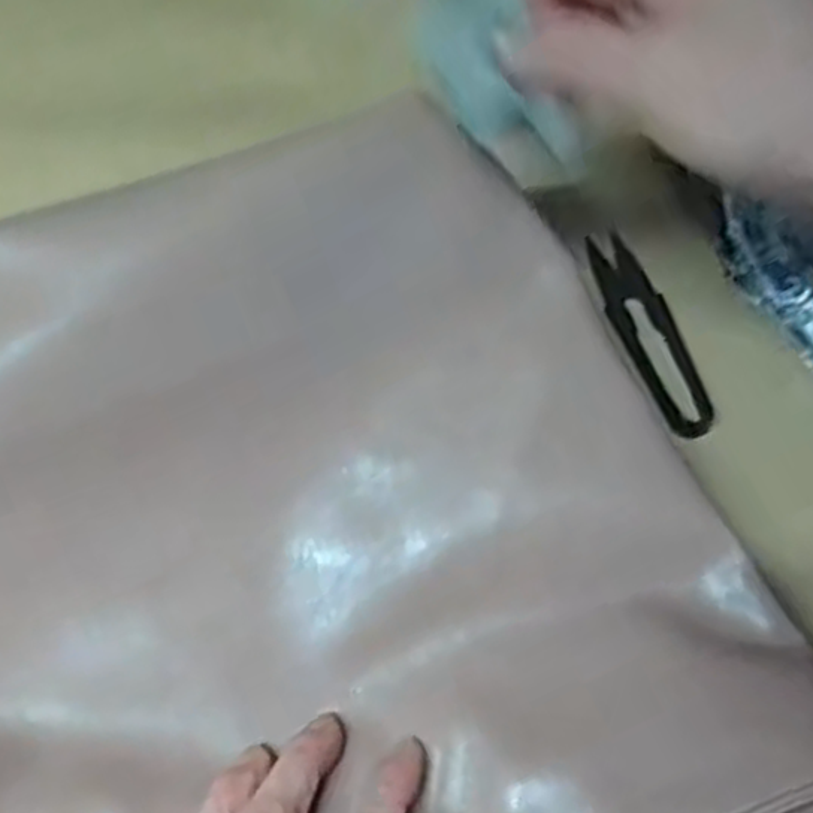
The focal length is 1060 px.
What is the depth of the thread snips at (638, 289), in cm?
42.4
